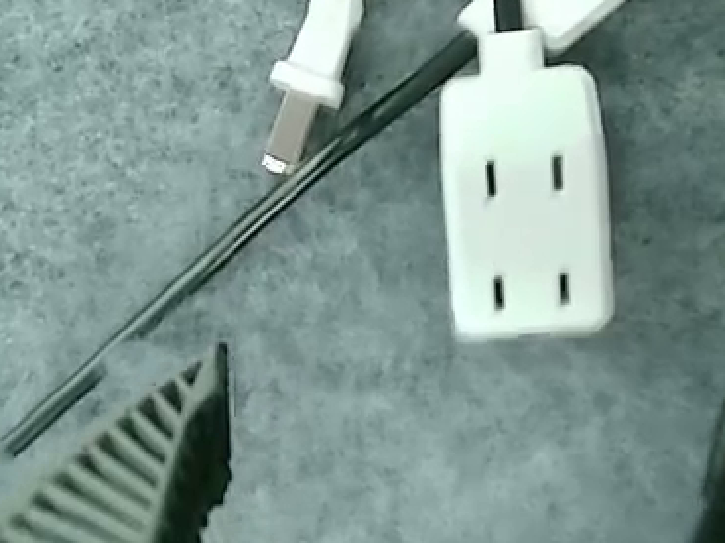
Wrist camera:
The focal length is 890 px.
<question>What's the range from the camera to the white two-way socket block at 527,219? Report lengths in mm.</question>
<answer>approximately 162mm</answer>
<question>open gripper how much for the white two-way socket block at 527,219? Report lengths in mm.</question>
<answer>approximately 30mm</answer>
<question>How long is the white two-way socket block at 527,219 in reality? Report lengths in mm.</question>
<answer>approximately 56mm</answer>
